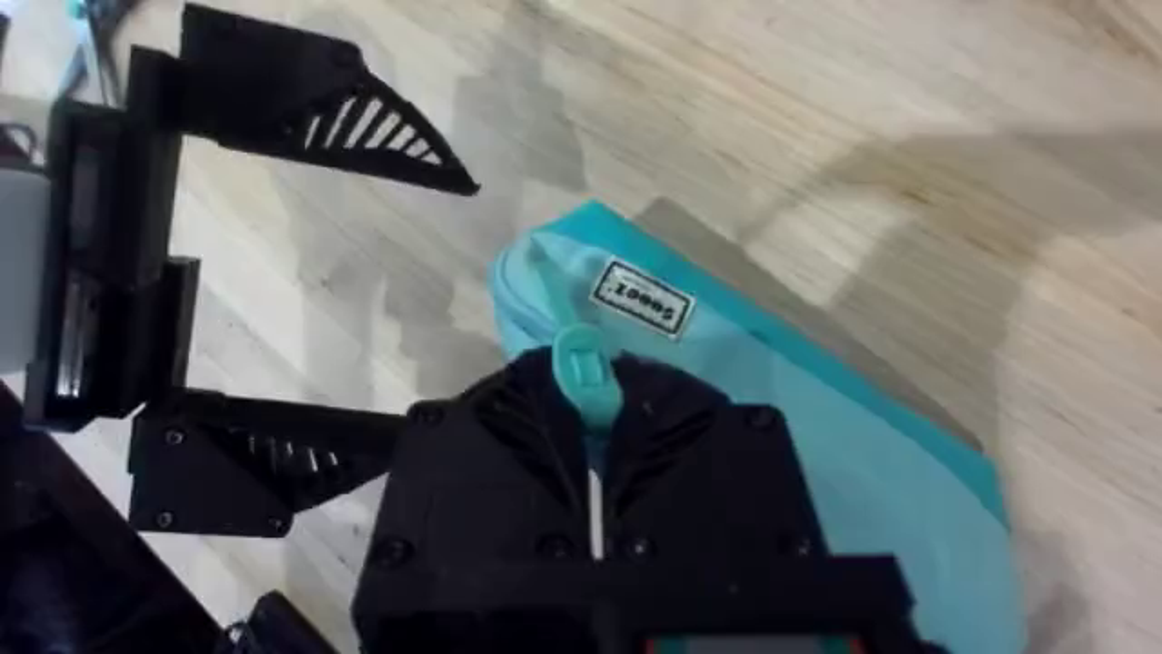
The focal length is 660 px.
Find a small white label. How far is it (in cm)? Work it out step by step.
Position in the image: (647, 298)
Edge pixels: (600, 277), (687, 321)
Span in pixels = sqrt((687 - 600)^2 + (321 - 277)^2) = 97 px
Actual span ≈ 3.4 cm
Depth = focal length * actual span / span in pixels = 660 * 3.4 / 97 = 23.1 cm
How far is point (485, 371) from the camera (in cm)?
38.1
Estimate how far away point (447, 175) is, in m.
0.251
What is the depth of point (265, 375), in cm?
45.3
